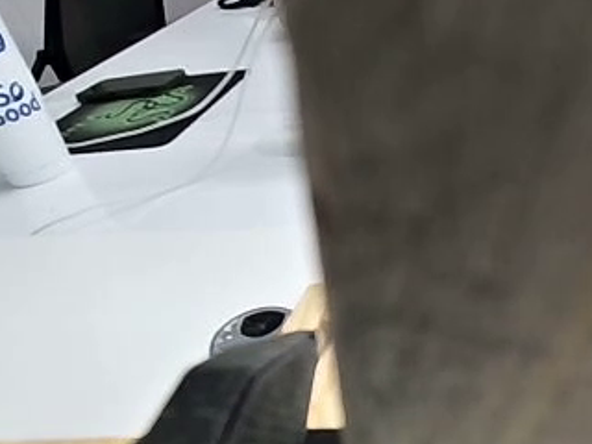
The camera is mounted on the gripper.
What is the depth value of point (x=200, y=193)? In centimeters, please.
approx. 57.4 centimeters
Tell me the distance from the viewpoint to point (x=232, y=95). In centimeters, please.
approx. 83.5 centimeters
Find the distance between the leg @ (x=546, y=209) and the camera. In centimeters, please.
approx. 3.7 centimeters
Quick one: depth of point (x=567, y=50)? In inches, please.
approx. 1.3 inches
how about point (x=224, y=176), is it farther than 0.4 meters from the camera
yes
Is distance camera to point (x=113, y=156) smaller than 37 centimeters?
no
